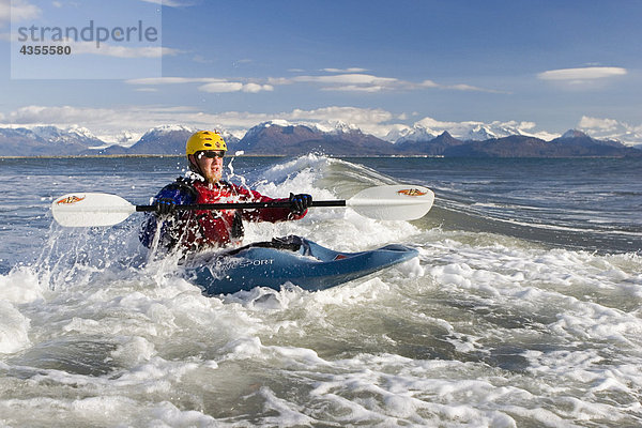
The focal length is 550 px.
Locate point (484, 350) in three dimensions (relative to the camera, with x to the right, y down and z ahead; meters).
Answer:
(1.19, 1.00, 4.02)

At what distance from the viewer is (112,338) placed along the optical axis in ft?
13.2

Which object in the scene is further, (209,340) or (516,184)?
(516,184)

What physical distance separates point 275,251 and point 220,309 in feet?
2.63

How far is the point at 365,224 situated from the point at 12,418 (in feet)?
24.9

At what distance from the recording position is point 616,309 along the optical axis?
500cm

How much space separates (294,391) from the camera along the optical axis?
3232 millimetres

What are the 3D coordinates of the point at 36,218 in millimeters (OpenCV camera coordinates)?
(-5978, 101, 11594)

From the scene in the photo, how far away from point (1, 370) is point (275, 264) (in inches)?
94.6

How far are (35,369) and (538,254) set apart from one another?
650 cm

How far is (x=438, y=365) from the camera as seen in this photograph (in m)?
3.69

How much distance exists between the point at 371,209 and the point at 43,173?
33.3 metres

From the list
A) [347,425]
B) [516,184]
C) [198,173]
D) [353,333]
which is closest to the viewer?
[347,425]

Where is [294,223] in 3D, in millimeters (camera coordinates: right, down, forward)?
(-485, 168, 10195)

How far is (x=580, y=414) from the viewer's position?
9.75 feet

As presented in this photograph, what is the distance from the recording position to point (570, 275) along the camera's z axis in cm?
631

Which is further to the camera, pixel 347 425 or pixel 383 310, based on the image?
pixel 383 310

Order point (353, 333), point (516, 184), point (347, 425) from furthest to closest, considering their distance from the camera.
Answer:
point (516, 184), point (353, 333), point (347, 425)

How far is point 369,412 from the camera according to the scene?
297 cm

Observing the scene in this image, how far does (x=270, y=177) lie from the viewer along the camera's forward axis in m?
22.8

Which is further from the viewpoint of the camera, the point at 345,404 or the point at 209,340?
the point at 209,340

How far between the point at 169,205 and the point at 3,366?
6.66ft

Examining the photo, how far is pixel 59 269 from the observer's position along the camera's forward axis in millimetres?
6973
